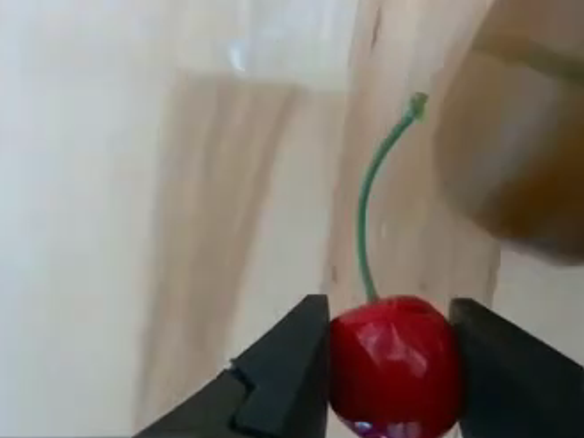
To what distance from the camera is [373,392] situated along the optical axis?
0.299 ft

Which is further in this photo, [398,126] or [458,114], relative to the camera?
[398,126]

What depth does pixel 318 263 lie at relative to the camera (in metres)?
0.144

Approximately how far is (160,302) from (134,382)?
23mm

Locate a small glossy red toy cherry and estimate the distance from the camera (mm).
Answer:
(394, 367), 90 mm

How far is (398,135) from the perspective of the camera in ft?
0.450

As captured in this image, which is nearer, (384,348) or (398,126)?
(384,348)

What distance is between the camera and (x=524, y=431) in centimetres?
6.8

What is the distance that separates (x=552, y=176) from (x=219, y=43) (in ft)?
0.272

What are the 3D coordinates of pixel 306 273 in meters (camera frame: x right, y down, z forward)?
(0.004, 0.014, 0.145)

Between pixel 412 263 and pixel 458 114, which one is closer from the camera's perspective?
pixel 458 114

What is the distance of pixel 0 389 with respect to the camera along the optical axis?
0.522ft

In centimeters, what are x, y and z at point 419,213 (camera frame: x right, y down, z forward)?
(3.2, -0.1, 14.0)

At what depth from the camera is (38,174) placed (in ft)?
0.488

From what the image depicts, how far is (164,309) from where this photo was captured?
0.151m

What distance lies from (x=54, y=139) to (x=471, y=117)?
0.332ft

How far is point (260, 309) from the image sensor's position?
148mm

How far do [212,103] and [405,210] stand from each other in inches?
2.11
